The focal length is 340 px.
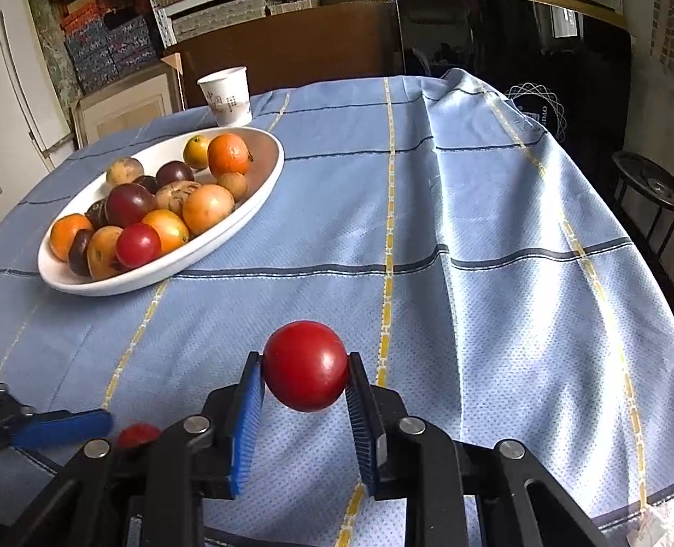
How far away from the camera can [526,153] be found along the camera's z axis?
0.925ft

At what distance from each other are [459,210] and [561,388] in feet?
0.496

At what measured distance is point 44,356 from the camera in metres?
0.184

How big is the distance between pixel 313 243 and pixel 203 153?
181mm

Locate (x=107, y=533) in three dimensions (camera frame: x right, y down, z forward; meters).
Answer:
(-0.045, 0.054, 0.041)

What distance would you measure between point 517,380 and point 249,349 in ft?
0.472

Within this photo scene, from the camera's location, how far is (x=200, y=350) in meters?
0.182

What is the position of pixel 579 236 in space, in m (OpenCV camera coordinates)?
(0.173, -0.026, 0.194)

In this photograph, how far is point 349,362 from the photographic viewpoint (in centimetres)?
11.6

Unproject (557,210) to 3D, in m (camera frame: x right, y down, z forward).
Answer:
(0.168, -0.048, 0.213)

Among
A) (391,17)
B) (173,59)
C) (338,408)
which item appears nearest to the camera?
(338,408)

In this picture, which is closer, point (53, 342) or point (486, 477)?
point (486, 477)

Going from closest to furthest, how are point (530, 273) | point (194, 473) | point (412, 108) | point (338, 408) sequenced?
point (194, 473)
point (338, 408)
point (530, 273)
point (412, 108)

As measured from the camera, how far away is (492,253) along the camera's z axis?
20.5cm

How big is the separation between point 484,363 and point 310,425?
0.296ft

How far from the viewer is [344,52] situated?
1.030 m

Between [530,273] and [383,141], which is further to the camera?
[383,141]

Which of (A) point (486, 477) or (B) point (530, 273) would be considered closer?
(A) point (486, 477)

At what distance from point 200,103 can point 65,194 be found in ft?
3.128

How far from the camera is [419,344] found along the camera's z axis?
167 millimetres

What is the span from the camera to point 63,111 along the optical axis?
109.5 cm

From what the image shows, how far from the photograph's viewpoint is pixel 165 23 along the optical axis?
955 millimetres
